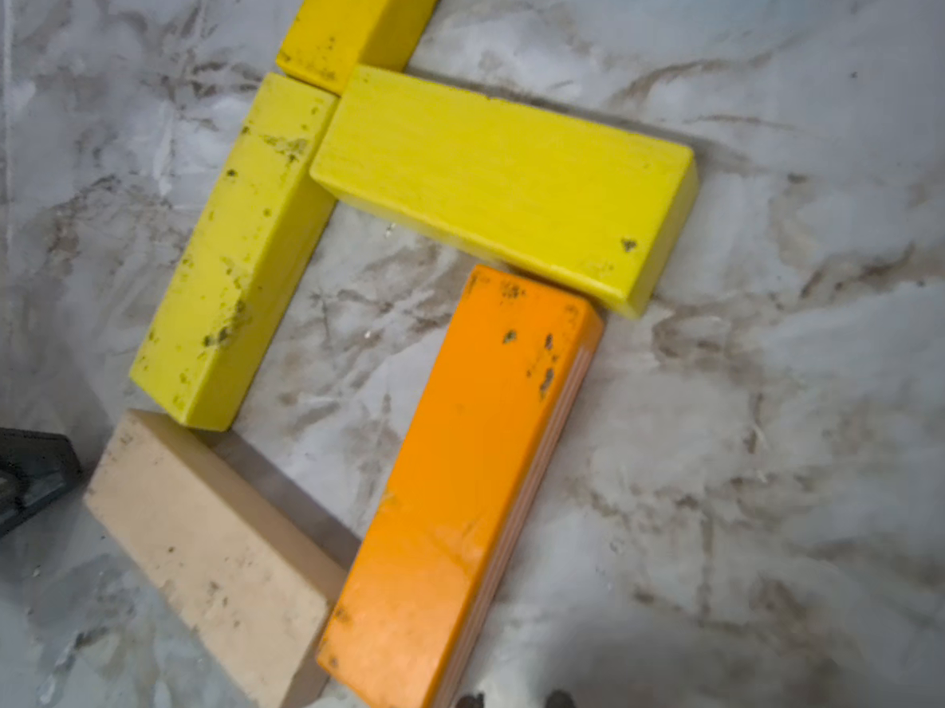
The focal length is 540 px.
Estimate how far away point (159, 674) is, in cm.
15.1
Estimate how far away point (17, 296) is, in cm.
20.8
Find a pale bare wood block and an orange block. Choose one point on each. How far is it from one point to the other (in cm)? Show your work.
Pale bare wood block: at (235, 567), depth ~ 12.6 cm
Orange block: at (512, 364), depth ~ 10.7 cm
Gap across the image ~ 7.8 cm
Depth gap = 12.6 - 10.7 = 1.9 cm
Distance = sqrt(gap across the image**2 + depth gap**2) = sqrt(7.8**2 + 1.9**2) = 8.0 cm
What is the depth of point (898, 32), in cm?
10.1
